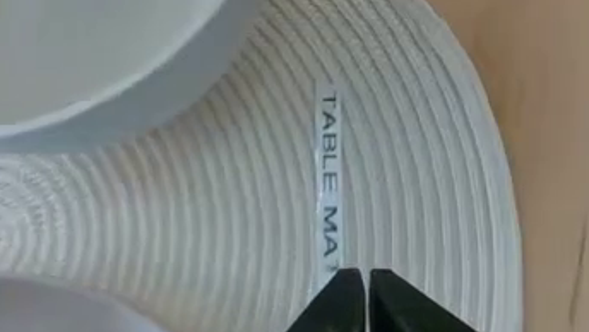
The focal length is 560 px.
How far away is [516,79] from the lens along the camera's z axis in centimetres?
19.2

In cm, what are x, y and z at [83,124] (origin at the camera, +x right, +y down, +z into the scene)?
(-5.1, -1.0, 13.6)

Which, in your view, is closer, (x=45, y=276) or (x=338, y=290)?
(x=338, y=290)

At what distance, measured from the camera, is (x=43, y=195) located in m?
0.203

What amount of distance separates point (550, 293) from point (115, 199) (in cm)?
14.9

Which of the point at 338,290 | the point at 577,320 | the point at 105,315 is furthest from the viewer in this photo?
the point at 105,315

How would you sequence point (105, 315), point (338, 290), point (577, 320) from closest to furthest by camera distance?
point (338, 290) < point (577, 320) < point (105, 315)

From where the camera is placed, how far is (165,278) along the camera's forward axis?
0.187 metres

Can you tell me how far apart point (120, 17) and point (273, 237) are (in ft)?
0.346

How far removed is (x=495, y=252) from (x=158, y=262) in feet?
0.367

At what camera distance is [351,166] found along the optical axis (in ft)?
0.621

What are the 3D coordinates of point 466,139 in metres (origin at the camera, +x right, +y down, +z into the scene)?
(0.058, -0.009, 0.187)

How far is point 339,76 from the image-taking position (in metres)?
0.200

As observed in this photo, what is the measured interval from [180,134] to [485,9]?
0.391 feet

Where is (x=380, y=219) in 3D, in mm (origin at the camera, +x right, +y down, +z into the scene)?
(29, 18, 182)

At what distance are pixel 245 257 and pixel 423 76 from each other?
0.089m

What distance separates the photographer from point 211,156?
19.8 cm

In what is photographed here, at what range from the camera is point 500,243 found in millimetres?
175

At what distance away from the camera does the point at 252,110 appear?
0.201 meters

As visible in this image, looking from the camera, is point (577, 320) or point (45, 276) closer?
point (577, 320)

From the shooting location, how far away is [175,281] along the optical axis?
186 millimetres

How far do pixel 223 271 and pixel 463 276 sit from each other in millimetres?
78

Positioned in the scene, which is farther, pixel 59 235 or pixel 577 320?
pixel 59 235
